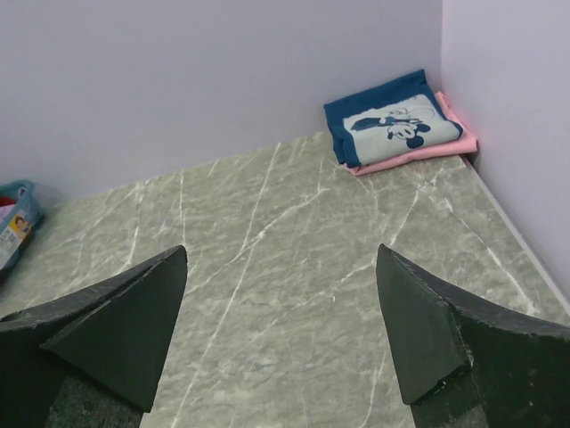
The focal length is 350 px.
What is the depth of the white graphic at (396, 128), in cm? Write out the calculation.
Actual span: about 17.2 cm
Edge pixels: (353, 141), (440, 116)
Apparent span = sqrt((440 - 353)^2 + (141 - 116)^2) = 91 px
Depth = focal length * actual span / apparent span = 350 * 17.2 / 91 = 66.2 cm
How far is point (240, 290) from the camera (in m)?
0.541
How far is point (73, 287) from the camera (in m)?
0.651
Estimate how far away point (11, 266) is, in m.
0.736
